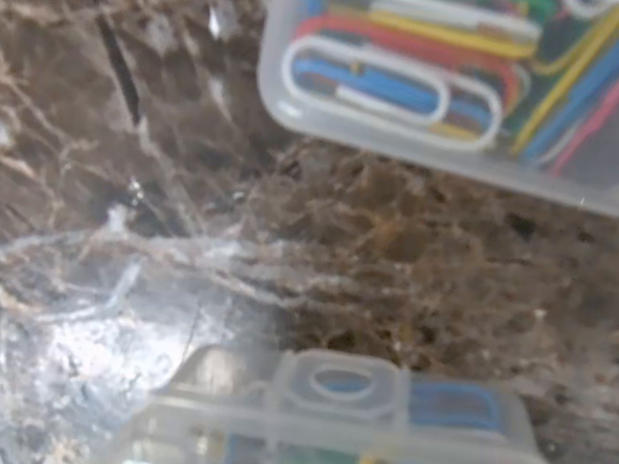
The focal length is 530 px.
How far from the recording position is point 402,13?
0.063 metres

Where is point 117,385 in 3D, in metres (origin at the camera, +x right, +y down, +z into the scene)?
(-0.039, 0.030, 0.107)

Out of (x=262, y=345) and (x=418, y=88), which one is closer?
(x=418, y=88)

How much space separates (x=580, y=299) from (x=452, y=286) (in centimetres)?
2.1

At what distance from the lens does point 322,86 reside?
0.218ft

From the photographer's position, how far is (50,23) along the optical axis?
0.093 metres

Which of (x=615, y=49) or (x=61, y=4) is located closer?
(x=615, y=49)

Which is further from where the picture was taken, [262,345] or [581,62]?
[262,345]

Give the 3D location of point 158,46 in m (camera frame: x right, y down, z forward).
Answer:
(-0.025, -0.028, 0.091)

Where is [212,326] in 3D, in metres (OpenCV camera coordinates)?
(-0.018, 0.017, 0.101)

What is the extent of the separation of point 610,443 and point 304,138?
75mm

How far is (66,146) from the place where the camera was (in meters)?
0.097

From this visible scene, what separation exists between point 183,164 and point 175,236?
0.49 inches

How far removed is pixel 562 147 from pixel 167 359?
7.8 cm

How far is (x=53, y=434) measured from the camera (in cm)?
11.2

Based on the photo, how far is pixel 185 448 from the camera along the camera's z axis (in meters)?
0.056

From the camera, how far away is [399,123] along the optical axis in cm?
6.7

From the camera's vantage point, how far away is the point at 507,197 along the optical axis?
87 mm

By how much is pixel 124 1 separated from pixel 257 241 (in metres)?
0.042

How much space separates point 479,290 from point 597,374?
0.083 feet

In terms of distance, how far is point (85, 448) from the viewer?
11.2 centimetres
